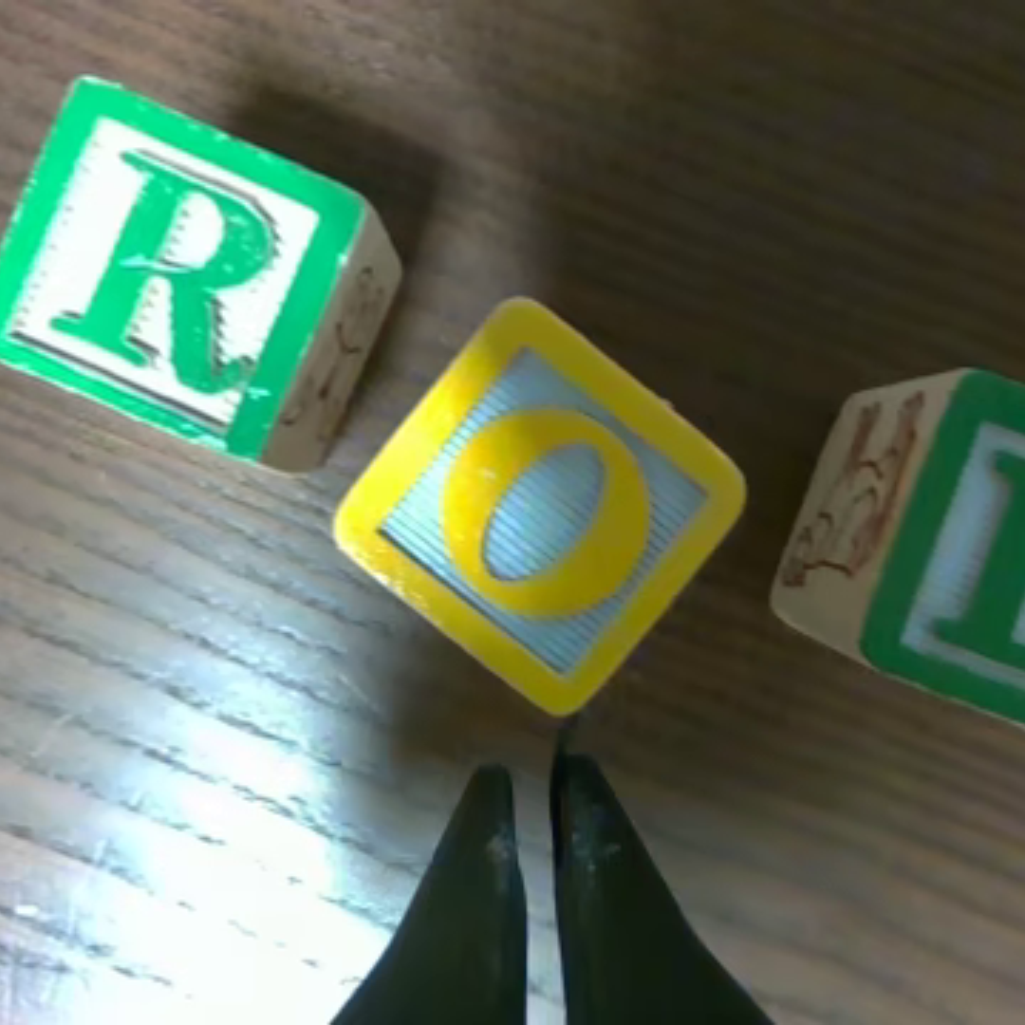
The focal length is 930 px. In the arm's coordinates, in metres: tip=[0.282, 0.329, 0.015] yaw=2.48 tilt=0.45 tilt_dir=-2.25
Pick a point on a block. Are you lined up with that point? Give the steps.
Block: at (192, 280)
Where the gripper would land: (513, 785)
Gap right in the image ≈ -0.030 m
Gap up in the image ≈ 0.056 m
Image right, in the arm's axes = (cos(yaw), sin(yaw)) = (cos(2.48), sin(2.48)) = (-0.789, 0.614)
Image up, in the arm's axes = (-sin(yaw), cos(yaw)) = (-0.614, -0.789)
Move = gap right · image right + gap up · image up = -0.030 · (-0.789, 0.614) + 0.056 · (-0.614, -0.789) = (-0.011, -0.063) m
Target = tip + move = (0.282, 0.329) + (-0.011, -0.063) = (0.271, 0.266) m
Distance to move = √((-0.011)² + (-0.063)²) = 0.064 m
Lined up (within 0.02 m)? 0.064 ≥ 0.02, so no
